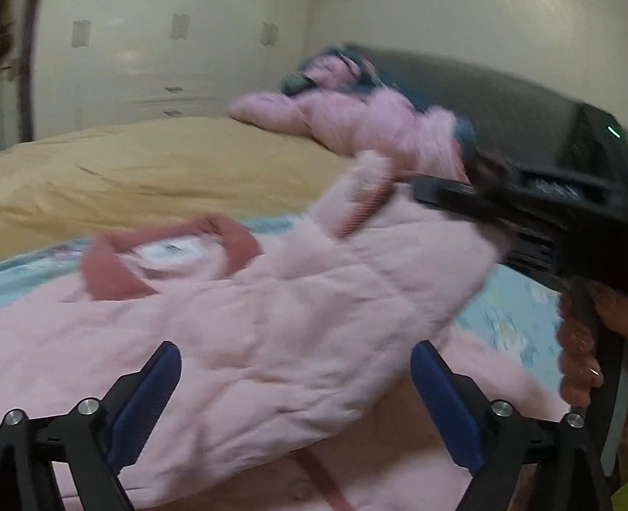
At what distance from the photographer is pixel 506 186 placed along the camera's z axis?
0.14 metres

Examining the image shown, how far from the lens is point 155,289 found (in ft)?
0.93

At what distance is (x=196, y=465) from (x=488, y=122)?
1561 mm

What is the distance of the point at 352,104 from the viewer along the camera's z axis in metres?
1.03

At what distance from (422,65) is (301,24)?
4.844ft

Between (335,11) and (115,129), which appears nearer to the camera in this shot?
(115,129)

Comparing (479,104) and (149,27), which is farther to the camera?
(149,27)

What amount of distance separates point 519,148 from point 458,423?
4.715 ft

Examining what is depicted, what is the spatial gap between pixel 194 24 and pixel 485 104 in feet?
6.92

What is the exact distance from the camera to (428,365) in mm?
101

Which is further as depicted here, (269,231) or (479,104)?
(479,104)

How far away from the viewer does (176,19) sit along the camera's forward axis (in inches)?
61.90

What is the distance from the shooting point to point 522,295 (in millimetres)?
469

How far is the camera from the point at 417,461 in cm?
18.5

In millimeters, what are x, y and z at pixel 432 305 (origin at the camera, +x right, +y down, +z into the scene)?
(62, 26, 146)

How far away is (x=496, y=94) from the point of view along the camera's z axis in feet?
3.62

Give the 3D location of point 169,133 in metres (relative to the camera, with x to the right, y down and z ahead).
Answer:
(-0.578, -0.503, 1.042)

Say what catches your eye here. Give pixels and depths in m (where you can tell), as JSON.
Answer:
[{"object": "dark headboard", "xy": [489, 96], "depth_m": 1.129}, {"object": "tan blanket", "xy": [139, 174], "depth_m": 0.613}, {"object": "pink quilted jacket", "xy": [217, 345]}, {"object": "sleeve", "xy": [392, 257]}]
